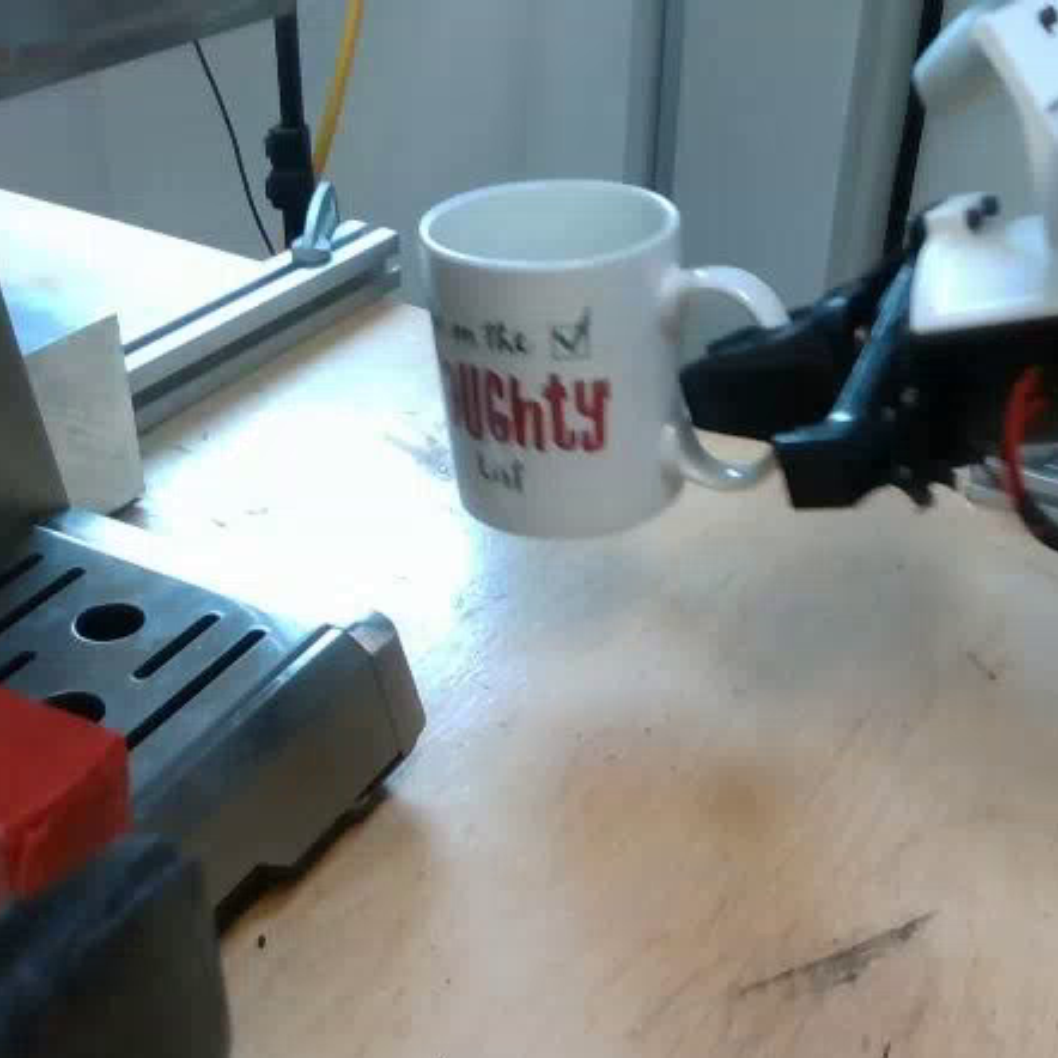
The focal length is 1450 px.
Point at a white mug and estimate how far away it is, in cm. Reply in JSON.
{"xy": [561, 286], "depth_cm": 41.2}
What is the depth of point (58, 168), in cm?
163.1
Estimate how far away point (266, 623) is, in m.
0.425
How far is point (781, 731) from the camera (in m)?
0.497
